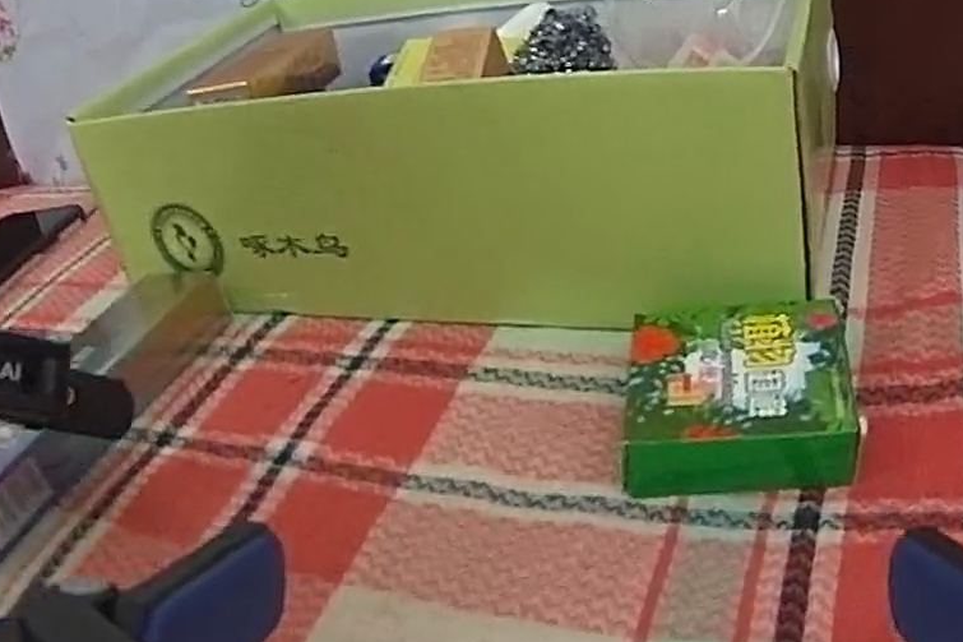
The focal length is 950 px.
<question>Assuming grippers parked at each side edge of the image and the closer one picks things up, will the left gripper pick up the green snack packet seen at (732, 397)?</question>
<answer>no</answer>
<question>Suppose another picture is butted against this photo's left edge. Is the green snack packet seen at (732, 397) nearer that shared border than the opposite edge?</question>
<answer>no</answer>
